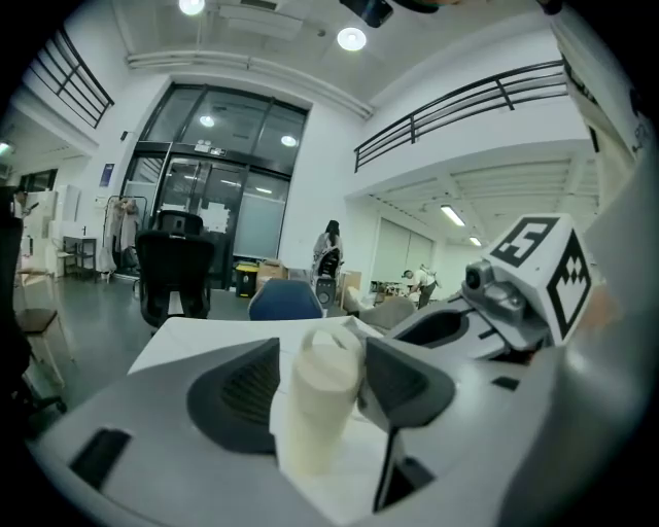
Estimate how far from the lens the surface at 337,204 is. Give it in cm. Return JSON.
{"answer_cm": 322.1}
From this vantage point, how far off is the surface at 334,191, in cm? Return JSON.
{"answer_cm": 316.1}
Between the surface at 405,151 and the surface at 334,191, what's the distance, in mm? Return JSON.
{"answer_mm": 1630}
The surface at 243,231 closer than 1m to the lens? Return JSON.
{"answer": false}
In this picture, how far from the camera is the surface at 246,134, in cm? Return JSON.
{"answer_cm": 242.4}
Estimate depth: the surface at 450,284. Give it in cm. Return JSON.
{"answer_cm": 462.3}
